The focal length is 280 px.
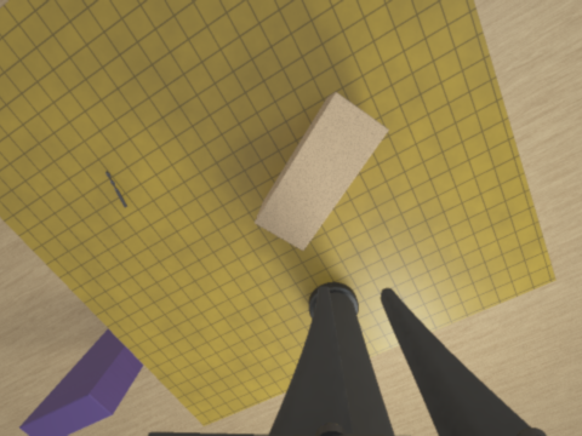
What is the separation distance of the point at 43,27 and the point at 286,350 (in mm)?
631

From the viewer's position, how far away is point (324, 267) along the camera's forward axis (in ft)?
1.63

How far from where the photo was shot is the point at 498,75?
1.19 metres

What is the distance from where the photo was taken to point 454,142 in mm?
418

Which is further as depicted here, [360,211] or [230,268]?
[230,268]

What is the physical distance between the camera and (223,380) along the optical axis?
0.59 metres

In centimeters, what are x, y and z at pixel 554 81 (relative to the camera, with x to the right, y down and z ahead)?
(114.1, -58.9, 118.9)

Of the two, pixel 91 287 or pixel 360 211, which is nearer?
pixel 360 211

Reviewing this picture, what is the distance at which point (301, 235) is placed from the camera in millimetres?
369

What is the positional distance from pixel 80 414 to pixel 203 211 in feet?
4.04

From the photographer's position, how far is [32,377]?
1853 millimetres

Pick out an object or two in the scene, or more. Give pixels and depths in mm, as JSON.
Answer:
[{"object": "box", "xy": [319, 171], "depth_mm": 340}]

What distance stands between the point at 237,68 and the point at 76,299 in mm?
1809

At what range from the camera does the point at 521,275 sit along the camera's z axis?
1.608 feet

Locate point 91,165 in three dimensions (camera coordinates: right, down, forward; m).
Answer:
(-0.305, -0.081, 0.448)

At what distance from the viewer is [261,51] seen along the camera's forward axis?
15.23 inches

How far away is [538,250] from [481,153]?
0.691 feet
